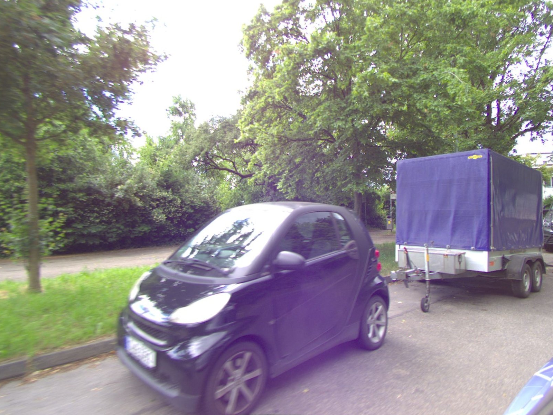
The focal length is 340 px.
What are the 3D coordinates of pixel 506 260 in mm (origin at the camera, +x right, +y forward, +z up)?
(3804, 5762, -844)

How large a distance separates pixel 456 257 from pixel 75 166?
43.2ft

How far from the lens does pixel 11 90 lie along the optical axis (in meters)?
4.33

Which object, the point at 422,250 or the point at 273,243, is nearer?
the point at 273,243

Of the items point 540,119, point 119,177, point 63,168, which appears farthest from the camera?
point 540,119

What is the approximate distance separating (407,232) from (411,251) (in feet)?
2.01

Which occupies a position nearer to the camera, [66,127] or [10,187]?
[66,127]

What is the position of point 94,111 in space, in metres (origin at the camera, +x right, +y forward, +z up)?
(-3.23, 6.02, 1.64)

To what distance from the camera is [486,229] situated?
17.7ft

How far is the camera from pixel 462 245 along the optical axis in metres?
5.67

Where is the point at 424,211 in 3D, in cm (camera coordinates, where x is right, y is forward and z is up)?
(263, 618, -7)

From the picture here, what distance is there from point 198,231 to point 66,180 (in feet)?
35.9

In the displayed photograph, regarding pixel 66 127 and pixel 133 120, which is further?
pixel 133 120

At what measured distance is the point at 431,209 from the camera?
6.09 meters

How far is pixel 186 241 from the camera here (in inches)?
143

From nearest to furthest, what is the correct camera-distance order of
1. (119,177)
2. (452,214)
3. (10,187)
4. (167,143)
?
1. (452,214)
2. (10,187)
3. (119,177)
4. (167,143)

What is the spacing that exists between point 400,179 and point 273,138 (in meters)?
3.62

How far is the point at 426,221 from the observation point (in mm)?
6132

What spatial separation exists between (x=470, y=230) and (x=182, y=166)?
1768 centimetres

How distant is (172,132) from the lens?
86.5 ft

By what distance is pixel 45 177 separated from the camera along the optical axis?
12007mm

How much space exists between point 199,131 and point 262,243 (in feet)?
52.9

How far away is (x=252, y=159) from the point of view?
10.3m
